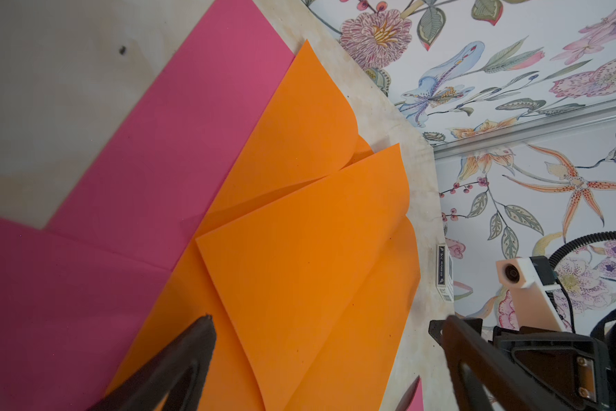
Is the small white card at pixel (445, 272) left or right of the robot hand?
Answer: right
What is the projected distance from the fingertips to the small white card at pixel (445, 272) along the approach direction?
Answer: roughly 28.6 centimeters
